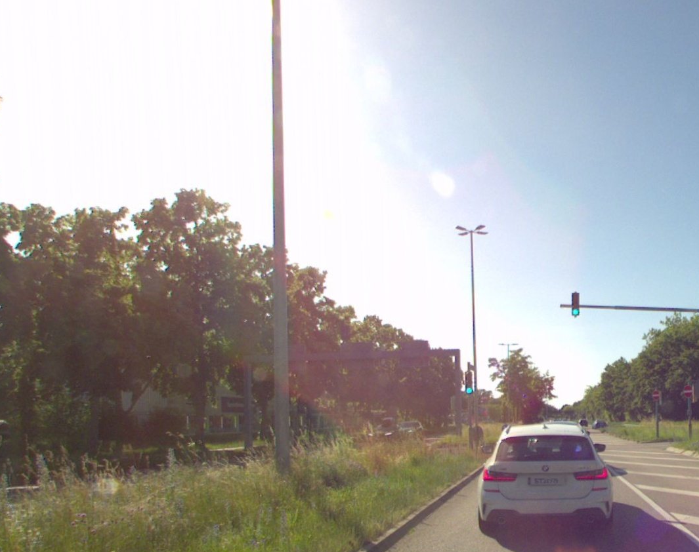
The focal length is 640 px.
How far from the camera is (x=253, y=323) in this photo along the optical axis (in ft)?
156

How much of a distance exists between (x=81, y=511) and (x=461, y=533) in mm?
4173

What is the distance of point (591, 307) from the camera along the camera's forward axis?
2201 centimetres

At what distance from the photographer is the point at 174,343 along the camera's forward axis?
3591 cm

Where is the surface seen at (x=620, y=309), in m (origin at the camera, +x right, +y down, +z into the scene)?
(9.64, 0.89, 21.68)

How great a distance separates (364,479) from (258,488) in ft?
11.1

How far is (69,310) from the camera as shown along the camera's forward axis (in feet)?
100

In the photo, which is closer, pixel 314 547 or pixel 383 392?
pixel 314 547

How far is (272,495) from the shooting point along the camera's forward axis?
930cm

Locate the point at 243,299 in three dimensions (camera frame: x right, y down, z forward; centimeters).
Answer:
(-623, 172, 4516)

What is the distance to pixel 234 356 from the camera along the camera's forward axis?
157 feet

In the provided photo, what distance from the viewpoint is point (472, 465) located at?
691 inches

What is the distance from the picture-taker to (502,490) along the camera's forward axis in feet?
23.9

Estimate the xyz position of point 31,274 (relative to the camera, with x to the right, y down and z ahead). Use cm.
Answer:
(-1181, 35, 3037)

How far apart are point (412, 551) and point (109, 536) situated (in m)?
3.00

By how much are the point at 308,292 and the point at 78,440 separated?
27.4 metres

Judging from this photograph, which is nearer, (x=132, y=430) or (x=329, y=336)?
(x=132, y=430)

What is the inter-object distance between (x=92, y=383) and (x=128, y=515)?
31655 millimetres

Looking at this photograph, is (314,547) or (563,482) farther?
(563,482)

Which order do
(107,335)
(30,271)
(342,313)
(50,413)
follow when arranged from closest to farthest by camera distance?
(30,271) < (107,335) < (50,413) < (342,313)

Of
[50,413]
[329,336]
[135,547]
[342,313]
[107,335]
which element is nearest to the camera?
[135,547]

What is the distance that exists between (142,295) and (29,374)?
21.1ft

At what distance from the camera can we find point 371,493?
1025 centimetres
